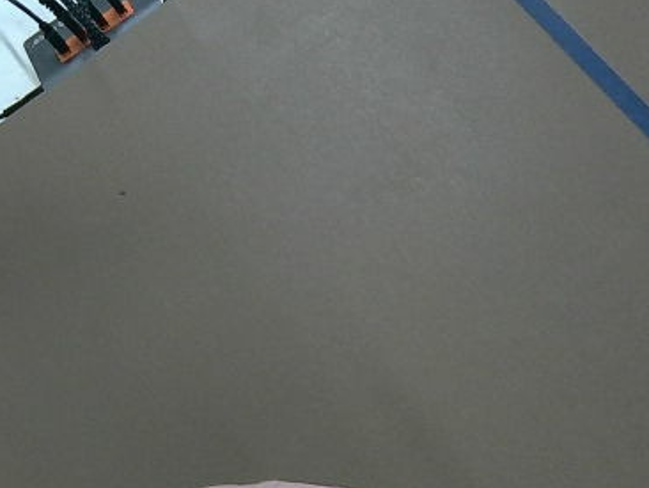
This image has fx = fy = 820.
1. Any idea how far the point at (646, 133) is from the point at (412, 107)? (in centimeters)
10.4 centimeters.
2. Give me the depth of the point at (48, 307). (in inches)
15.5 inches.
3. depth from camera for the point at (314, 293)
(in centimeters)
37.0 centimeters.
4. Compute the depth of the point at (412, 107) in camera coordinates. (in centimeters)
38.7 centimeters.
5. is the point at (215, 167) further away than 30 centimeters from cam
Yes.
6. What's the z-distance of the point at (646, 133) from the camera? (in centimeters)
36.1 centimeters.
